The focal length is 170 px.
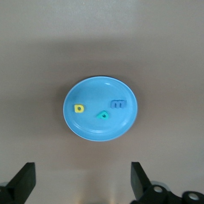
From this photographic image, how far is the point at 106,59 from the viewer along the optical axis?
1.328ft

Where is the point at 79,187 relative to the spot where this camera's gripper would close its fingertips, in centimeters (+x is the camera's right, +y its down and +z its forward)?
(-6.6, 25.1, 43.6)

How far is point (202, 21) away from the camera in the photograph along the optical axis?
1.271 ft

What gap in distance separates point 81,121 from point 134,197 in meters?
0.418

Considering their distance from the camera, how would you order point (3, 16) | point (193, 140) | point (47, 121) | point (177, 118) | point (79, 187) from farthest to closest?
point (79, 187), point (193, 140), point (177, 118), point (47, 121), point (3, 16)

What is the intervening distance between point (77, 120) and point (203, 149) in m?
0.436

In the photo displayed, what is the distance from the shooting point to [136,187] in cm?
13.2

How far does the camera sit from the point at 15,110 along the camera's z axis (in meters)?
0.442

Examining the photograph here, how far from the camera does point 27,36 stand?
365 mm

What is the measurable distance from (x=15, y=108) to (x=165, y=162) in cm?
51.6

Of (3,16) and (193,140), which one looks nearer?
(3,16)

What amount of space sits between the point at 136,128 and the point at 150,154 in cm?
12.6

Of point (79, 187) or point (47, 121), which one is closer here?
point (47, 121)

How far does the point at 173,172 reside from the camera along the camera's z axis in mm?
605

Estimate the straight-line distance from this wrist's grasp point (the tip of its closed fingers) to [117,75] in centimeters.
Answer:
30.0

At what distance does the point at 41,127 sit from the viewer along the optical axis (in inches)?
18.61

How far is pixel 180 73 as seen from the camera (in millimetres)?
438

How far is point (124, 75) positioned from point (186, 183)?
20.20 inches

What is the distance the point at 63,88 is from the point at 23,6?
198 mm

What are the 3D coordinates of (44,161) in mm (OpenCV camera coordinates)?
(-189, 197, 530)

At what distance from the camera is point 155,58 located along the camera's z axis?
415 mm

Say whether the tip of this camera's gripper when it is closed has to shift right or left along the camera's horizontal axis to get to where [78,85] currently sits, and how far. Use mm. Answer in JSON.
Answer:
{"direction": "left", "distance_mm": 40}

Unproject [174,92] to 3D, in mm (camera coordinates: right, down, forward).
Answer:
(198, -26, 461)

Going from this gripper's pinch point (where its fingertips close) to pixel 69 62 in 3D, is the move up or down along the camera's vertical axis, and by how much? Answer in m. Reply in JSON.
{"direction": "up", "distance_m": 0.160}

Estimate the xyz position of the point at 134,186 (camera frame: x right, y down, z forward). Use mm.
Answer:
(27, 70, 136)

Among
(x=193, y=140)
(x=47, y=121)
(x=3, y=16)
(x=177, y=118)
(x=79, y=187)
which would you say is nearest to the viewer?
(x=3, y=16)

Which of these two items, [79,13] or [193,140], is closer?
[79,13]
